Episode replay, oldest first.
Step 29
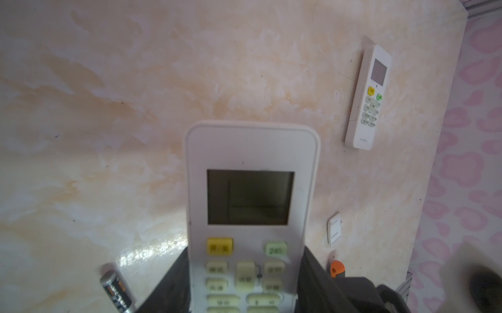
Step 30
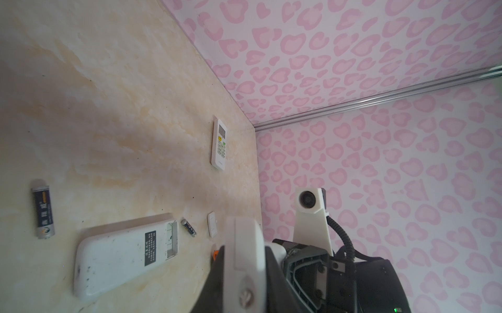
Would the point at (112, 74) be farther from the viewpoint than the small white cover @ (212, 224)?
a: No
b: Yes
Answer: a: No
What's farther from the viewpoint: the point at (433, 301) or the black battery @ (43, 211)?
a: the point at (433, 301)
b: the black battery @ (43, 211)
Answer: a: the point at (433, 301)
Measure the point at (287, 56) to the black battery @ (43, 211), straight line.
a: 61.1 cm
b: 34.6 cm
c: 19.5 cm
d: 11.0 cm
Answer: a: 61.1 cm
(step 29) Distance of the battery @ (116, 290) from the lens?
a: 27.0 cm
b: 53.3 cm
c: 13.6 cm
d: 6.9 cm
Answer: c: 13.6 cm
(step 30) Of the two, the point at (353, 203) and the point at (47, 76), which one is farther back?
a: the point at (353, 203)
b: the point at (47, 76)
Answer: a: the point at (353, 203)
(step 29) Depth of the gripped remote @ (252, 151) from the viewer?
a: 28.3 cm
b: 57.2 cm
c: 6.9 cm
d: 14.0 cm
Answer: c: 6.9 cm
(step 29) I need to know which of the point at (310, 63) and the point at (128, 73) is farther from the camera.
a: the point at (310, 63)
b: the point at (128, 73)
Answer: a: the point at (310, 63)
